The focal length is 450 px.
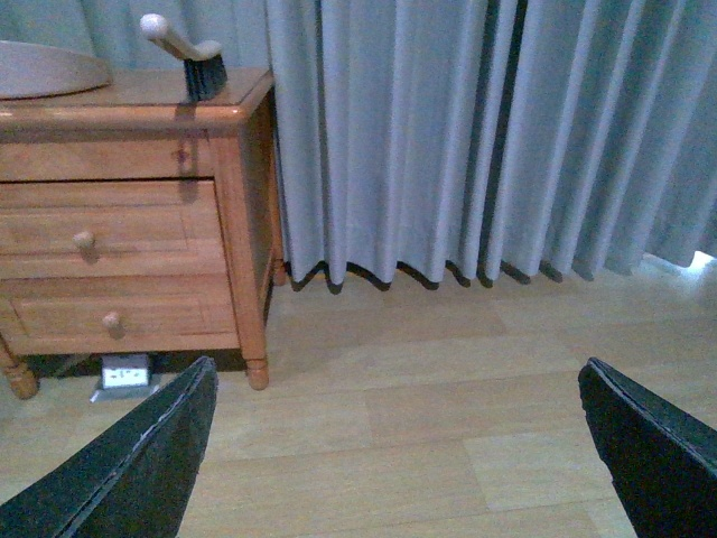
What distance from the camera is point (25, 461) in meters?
0.701

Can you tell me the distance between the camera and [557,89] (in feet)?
2.890

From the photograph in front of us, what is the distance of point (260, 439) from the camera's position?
2.499 ft

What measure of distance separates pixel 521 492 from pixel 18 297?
32.91 inches

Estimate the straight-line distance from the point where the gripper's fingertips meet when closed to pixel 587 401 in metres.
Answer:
0.043

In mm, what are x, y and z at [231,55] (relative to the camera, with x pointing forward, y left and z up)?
(842, 242, 416)

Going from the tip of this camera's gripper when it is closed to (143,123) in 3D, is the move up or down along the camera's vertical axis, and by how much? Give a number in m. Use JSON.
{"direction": "up", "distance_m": 0.215}

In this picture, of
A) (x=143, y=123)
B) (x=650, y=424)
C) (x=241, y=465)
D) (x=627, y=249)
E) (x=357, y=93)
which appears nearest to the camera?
(x=650, y=424)

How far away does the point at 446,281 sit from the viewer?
3.864 feet

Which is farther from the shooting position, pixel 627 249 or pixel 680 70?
pixel 627 249

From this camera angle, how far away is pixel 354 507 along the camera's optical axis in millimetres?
660

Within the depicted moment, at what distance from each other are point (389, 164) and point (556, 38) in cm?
39.4

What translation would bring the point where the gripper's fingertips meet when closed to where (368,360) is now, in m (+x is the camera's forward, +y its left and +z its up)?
(0.844, -0.012, -0.159)

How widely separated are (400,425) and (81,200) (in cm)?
62.0

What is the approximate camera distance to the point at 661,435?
0.076 meters

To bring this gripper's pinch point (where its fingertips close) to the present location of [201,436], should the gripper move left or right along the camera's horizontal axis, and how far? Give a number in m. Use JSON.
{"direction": "left", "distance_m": 0.041}

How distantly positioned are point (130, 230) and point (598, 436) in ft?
2.227

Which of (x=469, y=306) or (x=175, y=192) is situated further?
(x=469, y=306)

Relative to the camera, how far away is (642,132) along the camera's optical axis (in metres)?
0.931

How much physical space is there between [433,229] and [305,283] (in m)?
0.382

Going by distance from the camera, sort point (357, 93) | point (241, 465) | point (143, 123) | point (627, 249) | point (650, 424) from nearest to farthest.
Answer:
point (650, 424), point (143, 123), point (241, 465), point (357, 93), point (627, 249)

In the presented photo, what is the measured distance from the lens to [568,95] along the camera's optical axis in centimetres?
86.6

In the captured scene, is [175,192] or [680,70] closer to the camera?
[175,192]

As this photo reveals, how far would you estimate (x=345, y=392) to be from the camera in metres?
0.864

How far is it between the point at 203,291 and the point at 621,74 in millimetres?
872

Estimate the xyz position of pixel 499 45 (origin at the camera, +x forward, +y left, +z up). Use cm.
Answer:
(82.5, -26.1, 42.7)

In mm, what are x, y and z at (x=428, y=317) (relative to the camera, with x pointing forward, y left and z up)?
(1059, -165, -103)
